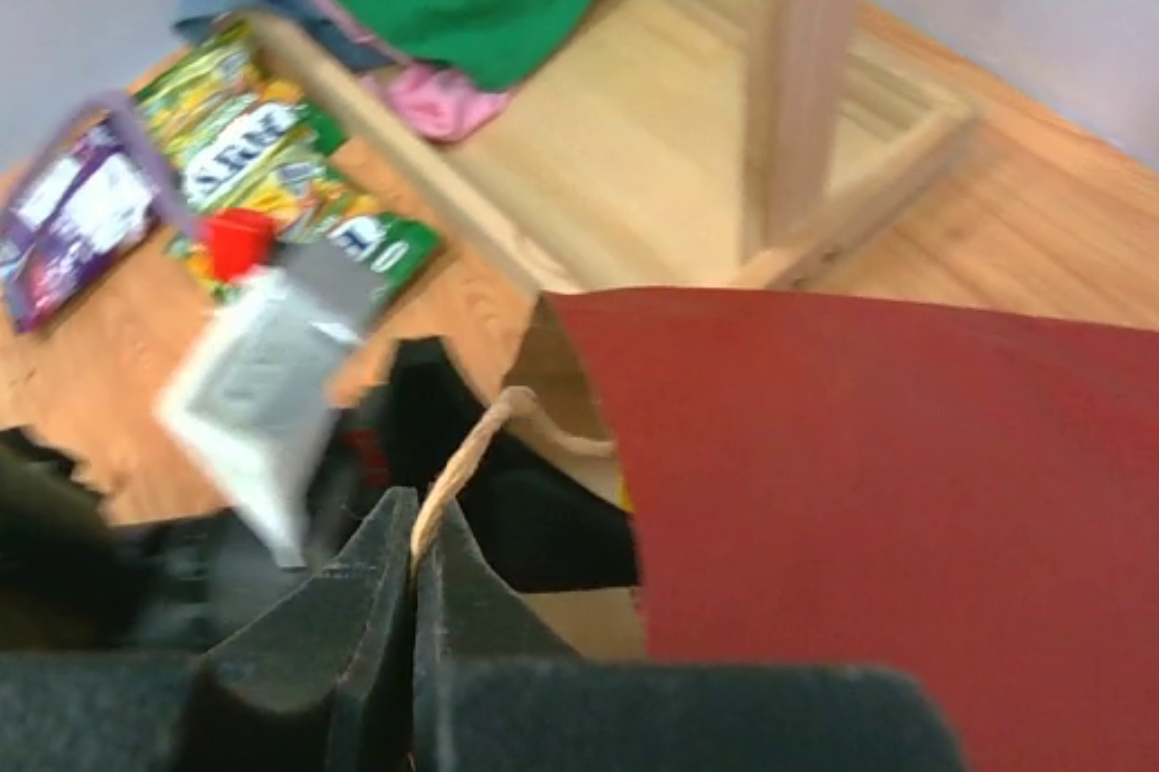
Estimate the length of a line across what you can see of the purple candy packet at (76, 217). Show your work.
True size ≈ 14.0 cm
Endpoints: (1, 284), (137, 165)
Size in the image = √((137 − 1)² + (284 − 165)²) = 181 px
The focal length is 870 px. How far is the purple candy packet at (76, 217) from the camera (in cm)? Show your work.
Depth = focal length × true size / size in the image = 870 × 14.0 / 181 = 67.3 cm
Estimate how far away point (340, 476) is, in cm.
24.7
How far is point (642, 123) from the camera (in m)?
0.572
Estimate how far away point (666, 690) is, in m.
0.033
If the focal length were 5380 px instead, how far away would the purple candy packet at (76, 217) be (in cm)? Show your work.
Depth = focal length × true size / size in the image = 5380 × 14.0 / 181 = 416.1 cm
